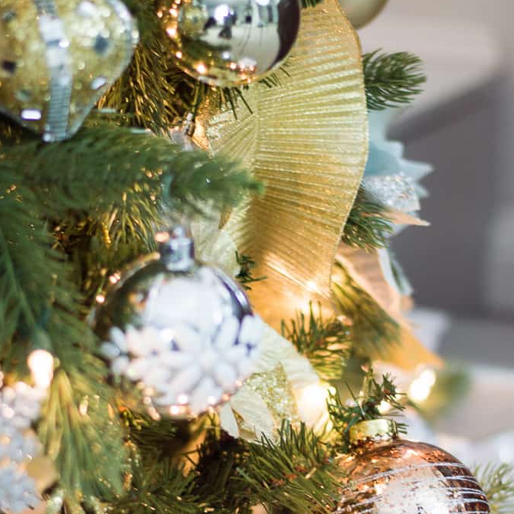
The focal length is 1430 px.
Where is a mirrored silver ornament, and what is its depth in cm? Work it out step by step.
Pixel: (178, 332)
Edge pixels: (157, 234), (209, 407)
Apparent size = sqrt((209 - 157)**2 + (407 - 234)**2) = 181 px
Actual size ~ 6.7 cm
Distance from the camera = focal length * actual size / apparent size = 1430 * 6.7 / 181 = 52.9 cm
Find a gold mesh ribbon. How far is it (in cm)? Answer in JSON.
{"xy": [299, 162], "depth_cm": 66.5}
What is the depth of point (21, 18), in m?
0.51
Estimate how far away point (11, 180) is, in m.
0.53
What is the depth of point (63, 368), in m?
0.52
